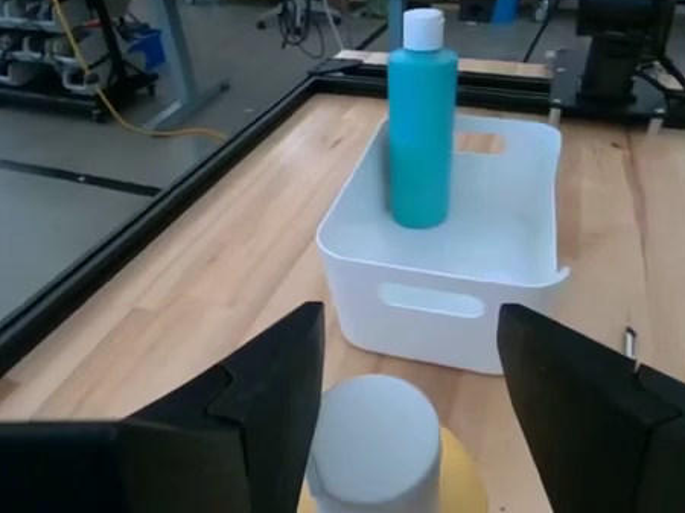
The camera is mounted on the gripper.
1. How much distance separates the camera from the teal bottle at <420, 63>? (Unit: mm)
Depth: 330 millimetres.
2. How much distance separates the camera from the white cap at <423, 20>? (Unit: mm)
Depth: 326 millimetres.
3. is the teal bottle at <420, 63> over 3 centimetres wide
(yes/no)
yes
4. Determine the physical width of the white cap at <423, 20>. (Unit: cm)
It's about 2.7 centimetres across.
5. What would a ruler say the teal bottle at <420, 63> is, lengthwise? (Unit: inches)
I'd put the teal bottle at <420, 63> at 6.4 inches.
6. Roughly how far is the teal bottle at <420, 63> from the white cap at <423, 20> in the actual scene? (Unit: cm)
It's about 2.8 centimetres.
